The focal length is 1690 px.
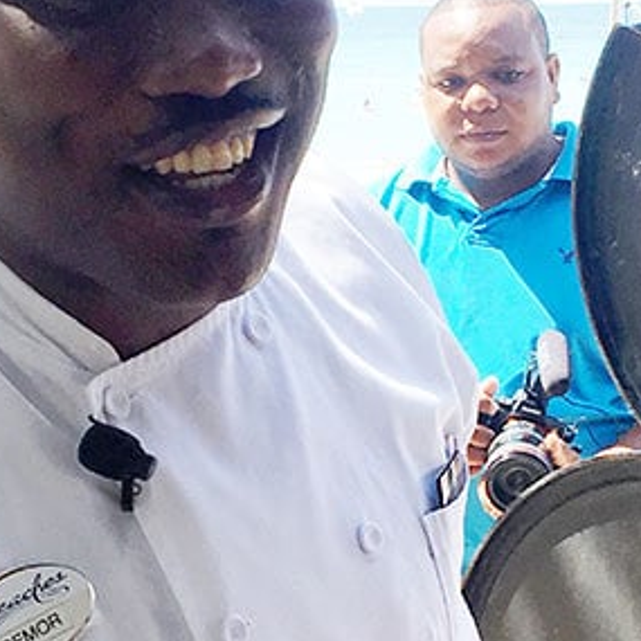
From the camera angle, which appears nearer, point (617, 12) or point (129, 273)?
point (129, 273)

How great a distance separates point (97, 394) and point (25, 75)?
0.71ft

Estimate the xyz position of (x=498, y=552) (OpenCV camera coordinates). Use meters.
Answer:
(0.26, 0.33, 2.47)

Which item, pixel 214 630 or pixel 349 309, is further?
pixel 349 309

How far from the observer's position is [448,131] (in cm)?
356

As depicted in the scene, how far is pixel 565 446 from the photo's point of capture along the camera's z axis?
3130 mm

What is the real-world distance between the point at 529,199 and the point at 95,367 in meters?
2.54

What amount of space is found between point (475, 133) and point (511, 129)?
75 mm

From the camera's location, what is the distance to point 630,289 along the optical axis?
6.95 feet

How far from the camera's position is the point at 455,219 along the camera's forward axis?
11.6 ft

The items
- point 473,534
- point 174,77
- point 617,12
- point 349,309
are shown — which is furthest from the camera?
point 617,12

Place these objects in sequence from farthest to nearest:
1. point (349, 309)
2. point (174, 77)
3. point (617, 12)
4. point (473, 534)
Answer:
point (617, 12), point (473, 534), point (349, 309), point (174, 77)

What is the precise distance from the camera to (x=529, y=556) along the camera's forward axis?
245cm

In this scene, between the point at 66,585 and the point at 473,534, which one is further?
the point at 473,534

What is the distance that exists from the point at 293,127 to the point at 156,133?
0.36 feet

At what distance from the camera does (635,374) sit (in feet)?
6.98

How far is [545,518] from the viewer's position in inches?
95.3

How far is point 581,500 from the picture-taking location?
2394 millimetres

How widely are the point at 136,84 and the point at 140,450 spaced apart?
232mm

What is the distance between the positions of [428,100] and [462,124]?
0.15 metres

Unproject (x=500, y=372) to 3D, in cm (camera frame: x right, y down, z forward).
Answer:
(35, 10, 335)

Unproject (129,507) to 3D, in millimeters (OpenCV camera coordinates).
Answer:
(-112, 109, 998)

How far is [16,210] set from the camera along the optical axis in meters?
0.95
